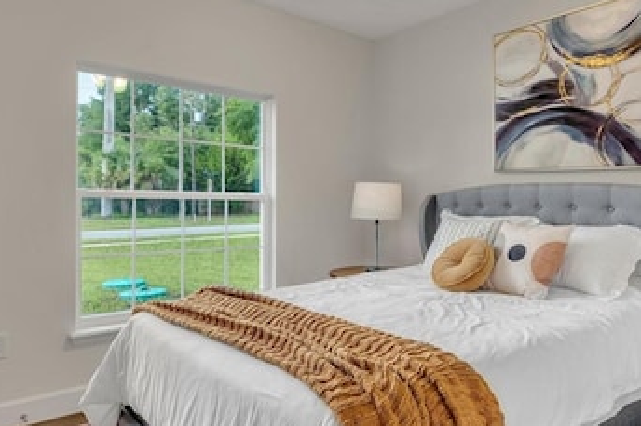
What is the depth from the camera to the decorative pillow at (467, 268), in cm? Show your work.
Edge pixels: (432, 264), (494, 264)
Physical size parallel to the image plane ≈ 30.6 cm
Size in the image = 494 - 432 = 62 px
Focal length ≈ 520 px
Depth = focal length * physical size / size in the image = 520 * 30.6 / 62 = 256.6 cm
